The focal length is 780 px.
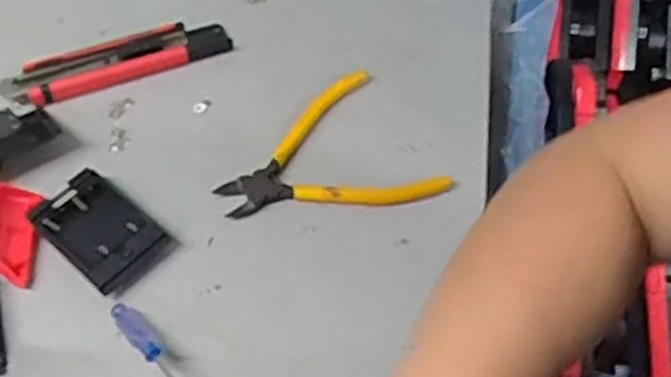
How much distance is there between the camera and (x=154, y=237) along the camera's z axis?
1.619 ft

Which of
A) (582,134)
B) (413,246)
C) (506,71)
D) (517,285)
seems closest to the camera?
(517,285)

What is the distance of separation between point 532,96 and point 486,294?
0.344 m

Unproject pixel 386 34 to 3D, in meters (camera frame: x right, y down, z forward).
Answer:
(0.041, -0.123, 0.621)

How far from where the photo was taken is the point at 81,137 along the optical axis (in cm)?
56.3

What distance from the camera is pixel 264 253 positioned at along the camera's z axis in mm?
501

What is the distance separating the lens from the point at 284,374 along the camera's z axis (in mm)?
448

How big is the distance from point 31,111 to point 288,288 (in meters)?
0.233

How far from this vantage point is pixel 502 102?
636mm

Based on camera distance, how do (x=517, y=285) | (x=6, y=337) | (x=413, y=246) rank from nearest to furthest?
(x=517, y=285), (x=6, y=337), (x=413, y=246)

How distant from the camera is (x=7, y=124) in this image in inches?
20.57

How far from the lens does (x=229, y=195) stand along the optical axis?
0.520m

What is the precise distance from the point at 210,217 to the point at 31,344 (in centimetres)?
13.2

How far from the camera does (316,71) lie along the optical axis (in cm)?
60.3

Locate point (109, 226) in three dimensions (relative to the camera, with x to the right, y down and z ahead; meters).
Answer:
(-0.144, 0.024, 0.496)

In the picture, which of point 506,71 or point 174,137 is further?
point 506,71

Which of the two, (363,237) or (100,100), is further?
(100,100)

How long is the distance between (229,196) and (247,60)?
5.14 inches

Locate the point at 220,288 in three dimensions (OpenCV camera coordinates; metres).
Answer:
(-0.071, 0.062, 0.484)

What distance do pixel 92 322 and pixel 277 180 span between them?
147 mm

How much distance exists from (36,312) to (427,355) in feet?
0.858

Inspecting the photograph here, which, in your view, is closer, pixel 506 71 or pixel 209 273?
pixel 209 273

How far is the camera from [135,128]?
1.820 ft
